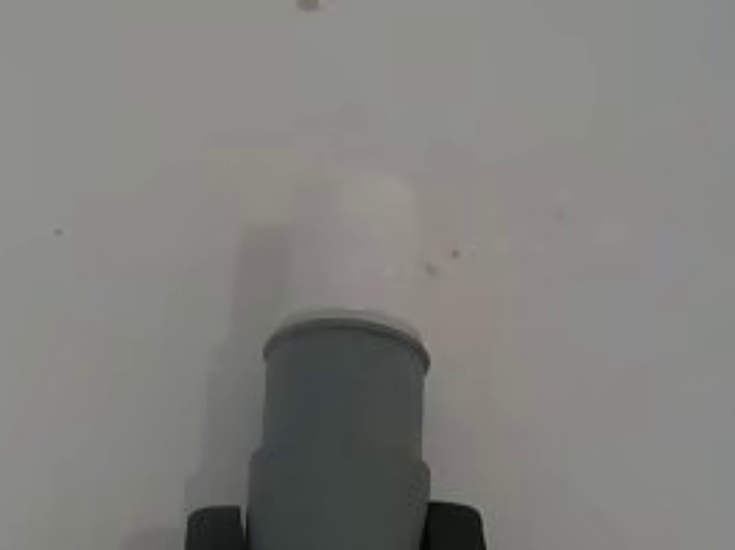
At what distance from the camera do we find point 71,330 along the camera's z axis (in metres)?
0.184

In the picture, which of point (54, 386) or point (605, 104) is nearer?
point (54, 386)

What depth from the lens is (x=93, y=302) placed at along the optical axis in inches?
7.36

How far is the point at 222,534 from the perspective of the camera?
157mm

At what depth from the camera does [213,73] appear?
21.4cm

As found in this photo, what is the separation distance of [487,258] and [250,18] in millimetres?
68

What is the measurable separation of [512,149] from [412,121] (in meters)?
0.019

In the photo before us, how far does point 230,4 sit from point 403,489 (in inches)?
4.29

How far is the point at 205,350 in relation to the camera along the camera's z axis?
185 mm

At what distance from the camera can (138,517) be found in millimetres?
169

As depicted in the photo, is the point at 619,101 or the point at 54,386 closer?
the point at 54,386

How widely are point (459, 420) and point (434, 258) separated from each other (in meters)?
0.031

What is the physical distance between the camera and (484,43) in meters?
0.223

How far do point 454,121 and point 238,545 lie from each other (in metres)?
0.095

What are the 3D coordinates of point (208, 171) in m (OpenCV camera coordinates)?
(-0.029, -0.018, 0.203)

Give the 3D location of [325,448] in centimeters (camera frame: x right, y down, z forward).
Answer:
(-0.6, 2.6, 16.2)

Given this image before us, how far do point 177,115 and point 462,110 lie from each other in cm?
5.3

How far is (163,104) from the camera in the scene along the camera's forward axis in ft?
0.685

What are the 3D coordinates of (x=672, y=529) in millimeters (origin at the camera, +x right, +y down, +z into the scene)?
(49, 41, 177)

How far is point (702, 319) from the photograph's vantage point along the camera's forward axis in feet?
0.646
